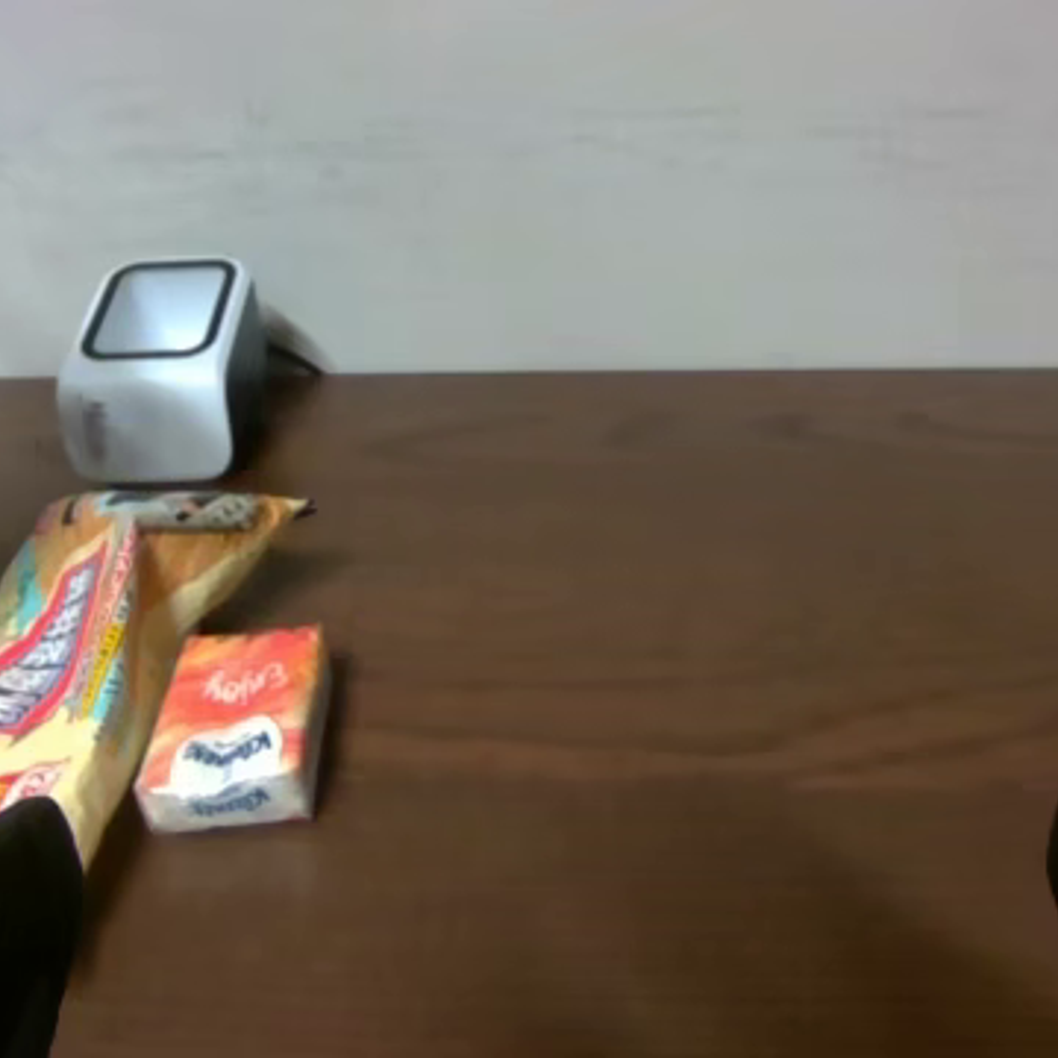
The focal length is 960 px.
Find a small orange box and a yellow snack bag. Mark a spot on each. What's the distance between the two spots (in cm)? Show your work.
Small orange box: at (230, 768), depth ~ 29.0 cm
Yellow snack bag: at (13, 721), depth ~ 30.1 cm
Gap in the image plane ~ 7.4 cm
Depth gap = 30.1 - 29.0 = 1.1 cm
Distance = sqrt(gap in the image plane**2 + depth gap**2) = sqrt(7.4**2 + 1.1**2) = 7.5 cm
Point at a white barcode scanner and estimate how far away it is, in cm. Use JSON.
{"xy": [163, 368], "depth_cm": 47.6}
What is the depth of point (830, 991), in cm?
24.8
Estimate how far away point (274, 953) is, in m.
0.264
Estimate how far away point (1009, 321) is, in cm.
57.7
